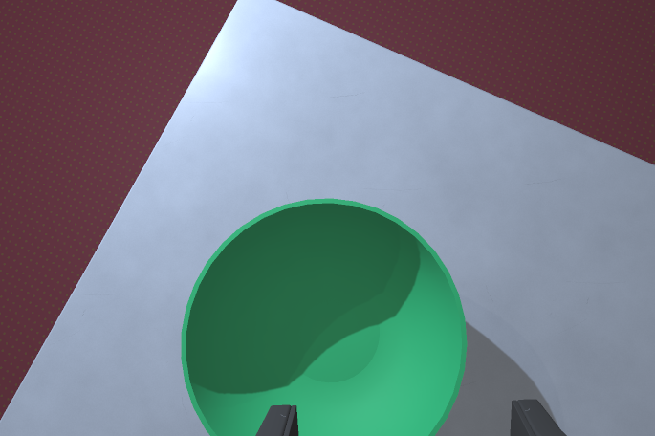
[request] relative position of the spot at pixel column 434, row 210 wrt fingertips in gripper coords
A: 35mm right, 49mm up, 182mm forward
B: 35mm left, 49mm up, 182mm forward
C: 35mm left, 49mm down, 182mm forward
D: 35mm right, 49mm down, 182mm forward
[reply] A
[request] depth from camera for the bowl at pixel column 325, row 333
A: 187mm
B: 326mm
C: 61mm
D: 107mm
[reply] B
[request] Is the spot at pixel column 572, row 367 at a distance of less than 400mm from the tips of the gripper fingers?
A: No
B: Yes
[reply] B
